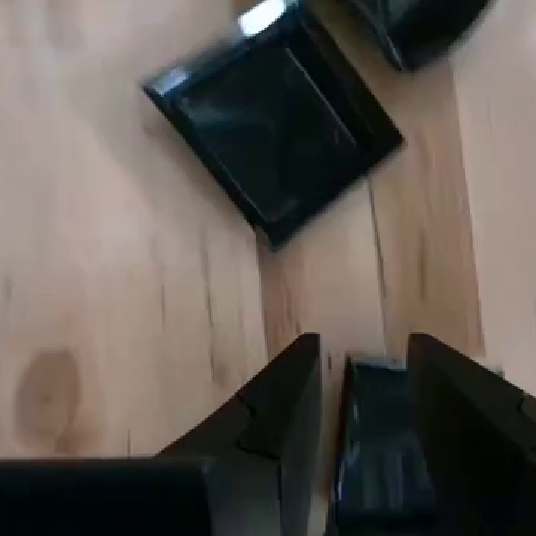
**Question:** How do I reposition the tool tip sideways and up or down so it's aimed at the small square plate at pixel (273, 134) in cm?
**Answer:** 2.8 cm left, then 4.2 cm up.

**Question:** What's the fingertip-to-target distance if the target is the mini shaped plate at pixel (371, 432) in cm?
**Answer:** 6.4 cm.

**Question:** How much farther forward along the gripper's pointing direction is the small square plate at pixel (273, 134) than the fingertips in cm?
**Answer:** 6.8 cm.

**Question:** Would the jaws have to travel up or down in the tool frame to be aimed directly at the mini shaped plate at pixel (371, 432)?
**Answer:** Down.

